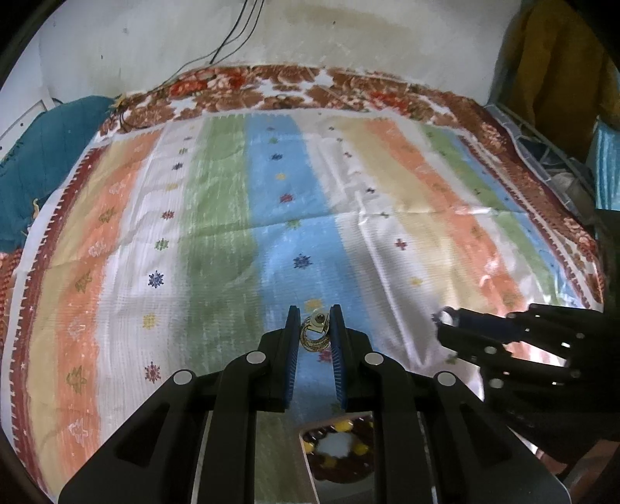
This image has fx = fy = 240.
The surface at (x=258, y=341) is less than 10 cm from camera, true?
no

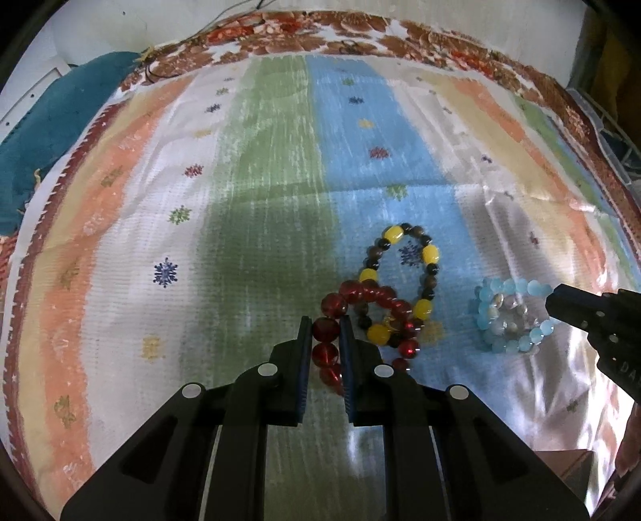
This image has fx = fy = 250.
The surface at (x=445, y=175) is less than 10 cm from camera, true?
no

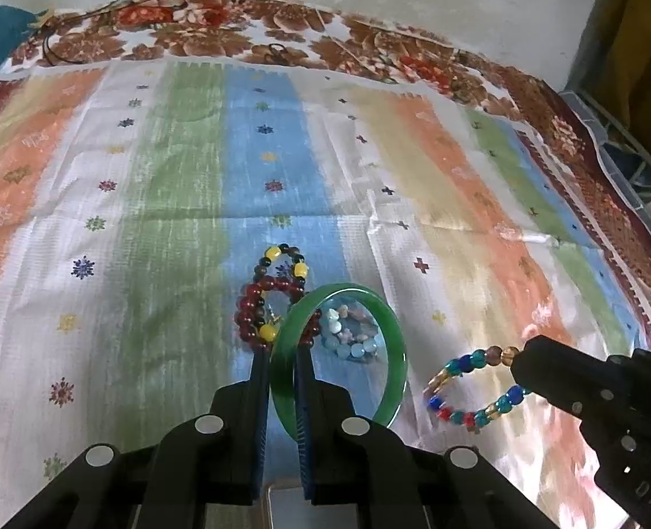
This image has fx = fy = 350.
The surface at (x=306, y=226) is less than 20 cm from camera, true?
no

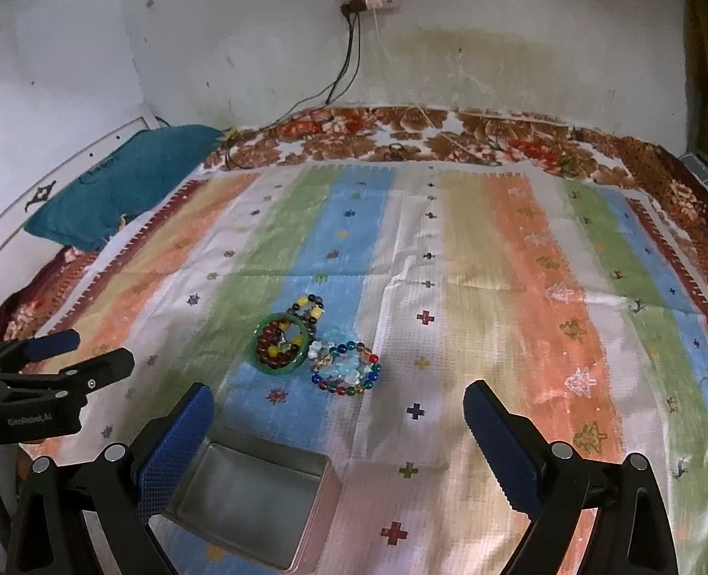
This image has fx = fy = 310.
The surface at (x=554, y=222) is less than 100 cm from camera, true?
yes

